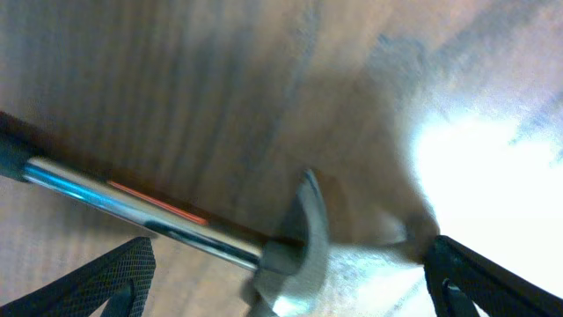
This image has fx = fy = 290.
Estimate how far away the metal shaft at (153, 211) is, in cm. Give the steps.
Physical size: about 8.2 cm
Opposite edges: (27, 161), (261, 255)
Size in pixels = sqrt((261 - 27)^2 + (255 - 161)^2) = 252 px
Depth = focal length * physical size / size in pixels = 290 * 8.2 / 252 = 9.4 cm
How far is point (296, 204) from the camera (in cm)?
9.6
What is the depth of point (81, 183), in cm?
9.3
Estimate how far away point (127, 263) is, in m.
0.08
